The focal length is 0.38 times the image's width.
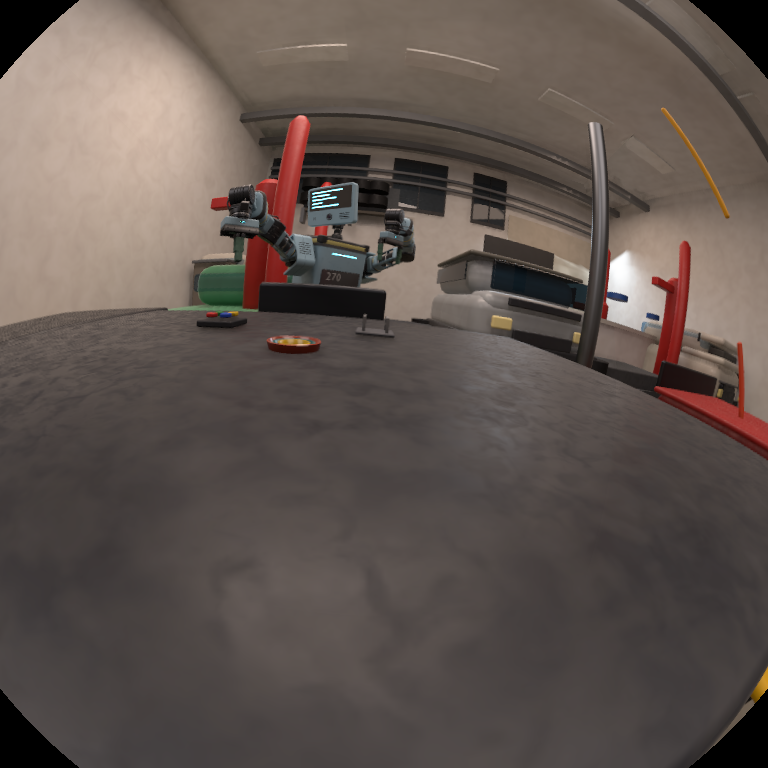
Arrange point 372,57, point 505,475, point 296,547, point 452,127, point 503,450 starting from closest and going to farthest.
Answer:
1. point 296,547
2. point 505,475
3. point 503,450
4. point 372,57
5. point 452,127

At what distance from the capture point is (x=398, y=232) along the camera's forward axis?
1.176 m

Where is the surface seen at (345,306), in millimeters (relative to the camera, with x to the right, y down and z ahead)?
(-172, -347, 1285)

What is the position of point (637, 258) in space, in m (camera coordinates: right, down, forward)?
(7.622, -3.774, 5.987)

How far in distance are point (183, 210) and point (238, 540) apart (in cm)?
594.0

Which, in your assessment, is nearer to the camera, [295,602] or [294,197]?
[295,602]

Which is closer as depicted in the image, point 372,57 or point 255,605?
point 255,605

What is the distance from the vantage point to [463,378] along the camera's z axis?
43.4 cm

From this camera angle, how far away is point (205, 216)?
14.779 ft

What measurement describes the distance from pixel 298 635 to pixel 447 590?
6.0 cm

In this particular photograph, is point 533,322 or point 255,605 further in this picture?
point 533,322

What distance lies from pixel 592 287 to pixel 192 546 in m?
3.029

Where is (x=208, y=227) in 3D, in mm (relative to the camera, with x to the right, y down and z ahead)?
(-3611, -3220, 4737)

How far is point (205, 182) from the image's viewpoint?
409.2 cm

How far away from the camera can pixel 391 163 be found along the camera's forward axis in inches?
272.25

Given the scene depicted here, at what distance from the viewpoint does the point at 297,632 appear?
72mm

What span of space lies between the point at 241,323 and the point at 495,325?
9.442 ft

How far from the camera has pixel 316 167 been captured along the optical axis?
666.8 centimetres

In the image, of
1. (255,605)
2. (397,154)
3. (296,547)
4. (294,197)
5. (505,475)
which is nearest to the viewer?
(255,605)

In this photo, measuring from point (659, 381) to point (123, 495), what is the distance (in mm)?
2286

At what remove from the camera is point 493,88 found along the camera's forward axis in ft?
10.828

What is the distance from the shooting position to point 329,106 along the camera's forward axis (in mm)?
4348

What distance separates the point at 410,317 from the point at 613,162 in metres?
7.331
